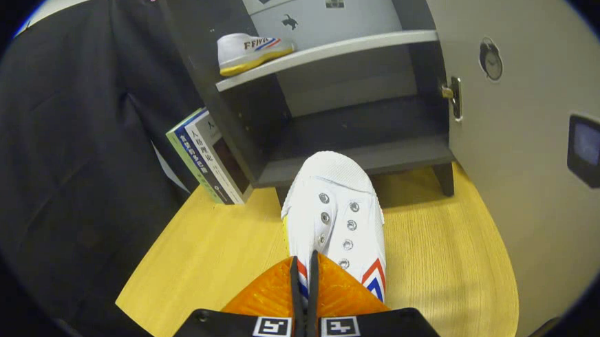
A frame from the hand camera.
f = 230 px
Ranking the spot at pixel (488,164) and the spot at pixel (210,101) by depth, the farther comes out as the spot at pixel (210,101).
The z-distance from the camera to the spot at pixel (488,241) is 21.9 cm.
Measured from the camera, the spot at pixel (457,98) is 19.2 cm away.
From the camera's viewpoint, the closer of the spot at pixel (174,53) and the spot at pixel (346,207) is the spot at pixel (346,207).
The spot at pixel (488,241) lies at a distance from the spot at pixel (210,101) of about 44.9 cm.
